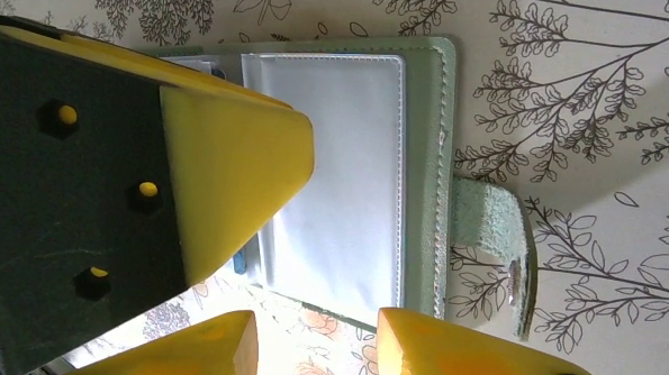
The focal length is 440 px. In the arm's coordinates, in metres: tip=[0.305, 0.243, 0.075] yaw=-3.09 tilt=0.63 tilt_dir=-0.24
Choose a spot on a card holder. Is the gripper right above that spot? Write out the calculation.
Card holder: pixel (343, 186)
Going straight down, the gripper lands at: (417, 236)
Gap right in the picture: about -0.025 m
Gap up in the picture: about 0.012 m
Picture right, in the arm's axes = (cos(yaw), sin(yaw)) = (cos(-3.09), sin(-3.09)) = (-0.999, -0.052)
Picture up, in the arm's axes = (-sin(yaw), cos(yaw)) = (0.052, -0.999)
Move = gap right * picture right + gap up * picture up = -0.025 * (-0.999, -0.052) + 0.012 * (0.052, -0.999) = (0.026, -0.011) m
Target = tip + move = (0.305, 0.243) + (0.026, -0.011) = (0.331, 0.232) m
Length of the move = sqrt(0.026^2 + (-0.011)^2) = 0.028 m
Lined up (within 0.02 m)? 0.028 >= 0.02, so no
